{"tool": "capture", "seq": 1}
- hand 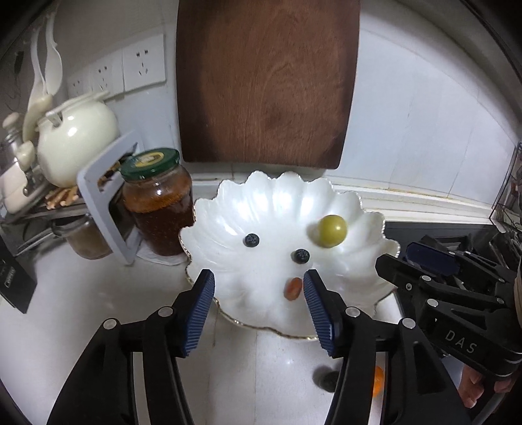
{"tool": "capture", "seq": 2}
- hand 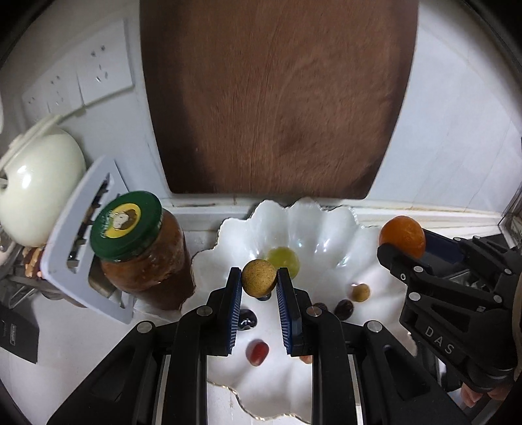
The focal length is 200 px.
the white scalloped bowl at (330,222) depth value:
286 millimeters
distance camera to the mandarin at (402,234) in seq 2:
124 millimeters
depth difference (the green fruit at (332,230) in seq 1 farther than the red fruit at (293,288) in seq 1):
42 millimeters
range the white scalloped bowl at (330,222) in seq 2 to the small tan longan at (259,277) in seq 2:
208 millimeters
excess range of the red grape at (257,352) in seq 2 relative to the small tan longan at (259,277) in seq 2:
80 millimeters
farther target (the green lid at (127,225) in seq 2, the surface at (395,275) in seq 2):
the green lid at (127,225) in seq 2
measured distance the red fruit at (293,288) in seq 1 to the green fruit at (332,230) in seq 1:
102 millimeters
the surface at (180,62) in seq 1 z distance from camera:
207 millimeters
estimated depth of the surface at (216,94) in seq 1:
245 millimeters
